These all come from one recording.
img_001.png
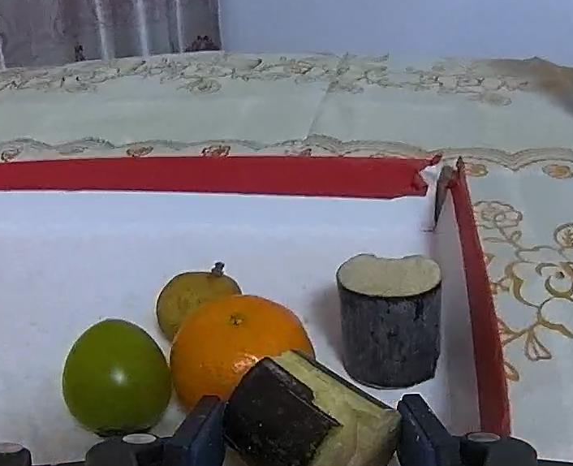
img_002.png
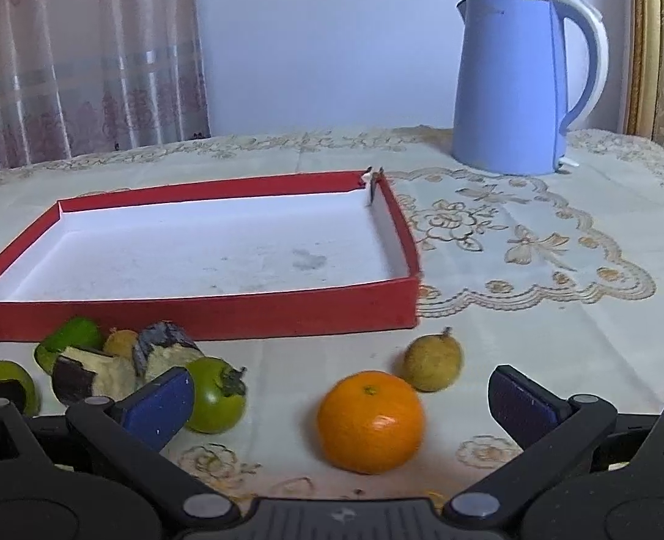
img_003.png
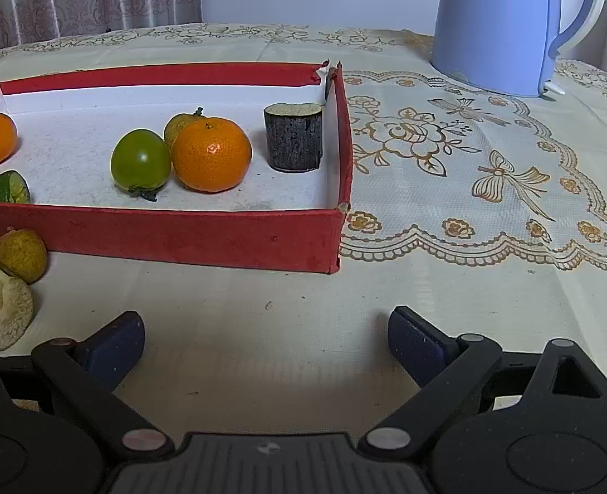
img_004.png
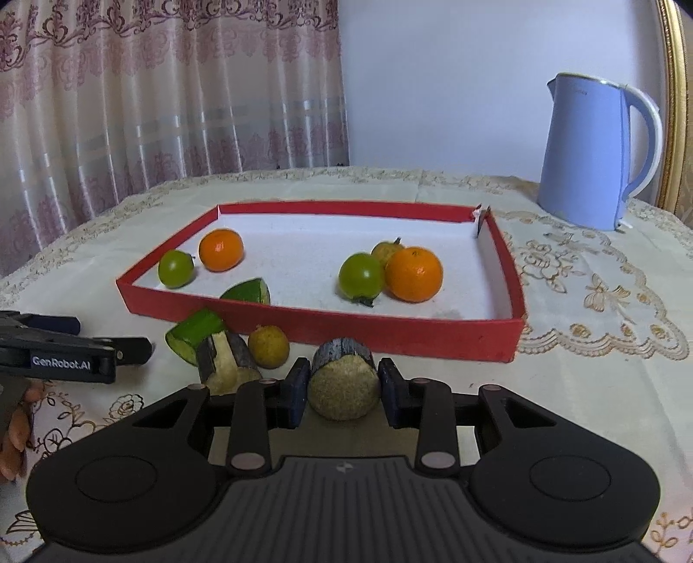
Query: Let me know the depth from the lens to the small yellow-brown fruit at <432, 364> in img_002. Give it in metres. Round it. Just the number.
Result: 0.21
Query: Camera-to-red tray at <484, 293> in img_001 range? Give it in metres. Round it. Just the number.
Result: 0.18
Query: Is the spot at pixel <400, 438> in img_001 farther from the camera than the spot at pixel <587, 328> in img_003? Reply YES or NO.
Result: NO
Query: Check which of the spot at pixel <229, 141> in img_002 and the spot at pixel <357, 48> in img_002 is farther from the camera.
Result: spot at pixel <357, 48> in img_002
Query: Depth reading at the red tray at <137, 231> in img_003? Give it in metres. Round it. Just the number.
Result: 0.17
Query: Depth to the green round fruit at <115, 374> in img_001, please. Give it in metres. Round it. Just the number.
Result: 0.17
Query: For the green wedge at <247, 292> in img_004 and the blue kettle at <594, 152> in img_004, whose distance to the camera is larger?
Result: blue kettle
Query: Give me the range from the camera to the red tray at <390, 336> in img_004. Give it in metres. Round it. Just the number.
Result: 0.18
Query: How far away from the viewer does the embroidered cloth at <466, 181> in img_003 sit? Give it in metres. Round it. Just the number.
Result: 0.25
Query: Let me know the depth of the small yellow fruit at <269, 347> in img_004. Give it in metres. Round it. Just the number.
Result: 0.18
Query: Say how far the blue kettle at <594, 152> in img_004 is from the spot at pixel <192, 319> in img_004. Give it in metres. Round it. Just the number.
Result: 0.51
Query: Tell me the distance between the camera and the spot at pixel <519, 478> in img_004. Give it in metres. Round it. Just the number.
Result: 0.05
